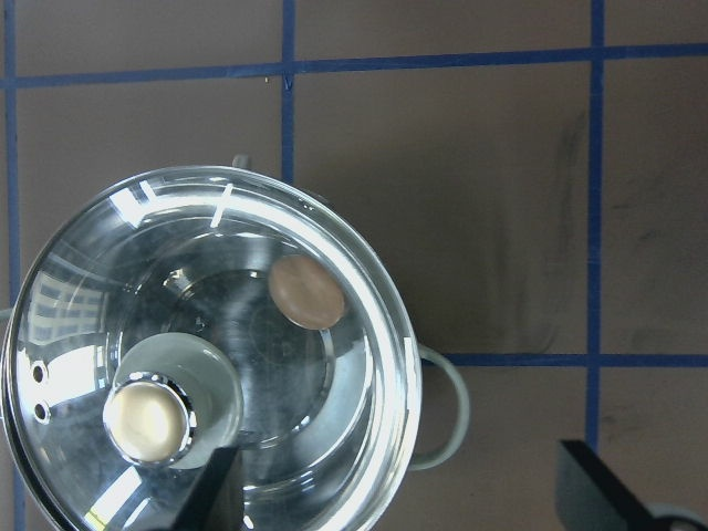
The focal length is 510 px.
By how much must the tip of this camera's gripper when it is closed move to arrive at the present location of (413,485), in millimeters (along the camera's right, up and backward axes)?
(31, -118, -248)

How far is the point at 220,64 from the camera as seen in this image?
41.6cm

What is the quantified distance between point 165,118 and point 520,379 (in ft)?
1.165

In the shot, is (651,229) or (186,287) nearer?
(186,287)

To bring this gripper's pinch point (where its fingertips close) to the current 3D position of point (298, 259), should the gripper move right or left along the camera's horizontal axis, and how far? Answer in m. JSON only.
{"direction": "left", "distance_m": 0.052}

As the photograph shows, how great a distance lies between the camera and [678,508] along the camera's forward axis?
0.389m

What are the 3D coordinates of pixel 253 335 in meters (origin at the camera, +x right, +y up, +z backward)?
(-0.079, -0.054, -0.377)

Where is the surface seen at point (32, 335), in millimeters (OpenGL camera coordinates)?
(-189, -42, -293)

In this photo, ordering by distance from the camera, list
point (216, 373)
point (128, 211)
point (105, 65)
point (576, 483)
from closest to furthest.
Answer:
point (576, 483) < point (216, 373) < point (128, 211) < point (105, 65)

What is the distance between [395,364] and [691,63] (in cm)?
32.5

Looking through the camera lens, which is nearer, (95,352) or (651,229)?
(95,352)

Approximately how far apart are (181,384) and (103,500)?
12.8cm

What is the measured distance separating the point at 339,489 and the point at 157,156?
295 mm

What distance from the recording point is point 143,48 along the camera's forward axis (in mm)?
421

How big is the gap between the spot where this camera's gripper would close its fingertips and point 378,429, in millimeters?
147

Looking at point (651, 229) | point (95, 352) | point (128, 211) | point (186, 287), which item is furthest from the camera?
point (651, 229)

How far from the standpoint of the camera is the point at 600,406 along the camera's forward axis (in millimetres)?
394

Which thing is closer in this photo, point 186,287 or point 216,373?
point 216,373

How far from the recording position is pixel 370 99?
405mm

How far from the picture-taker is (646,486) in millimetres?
392

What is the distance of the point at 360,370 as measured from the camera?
34.8 cm

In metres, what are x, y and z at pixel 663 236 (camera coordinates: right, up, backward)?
(0.230, 0.020, -0.387)

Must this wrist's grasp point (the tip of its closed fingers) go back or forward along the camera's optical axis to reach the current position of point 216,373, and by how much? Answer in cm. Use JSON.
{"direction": "forward", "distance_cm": 9.7}

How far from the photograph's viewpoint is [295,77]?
410 millimetres

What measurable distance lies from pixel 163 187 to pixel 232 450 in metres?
0.191

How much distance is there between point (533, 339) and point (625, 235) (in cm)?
10.5

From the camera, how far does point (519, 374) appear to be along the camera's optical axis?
399 millimetres
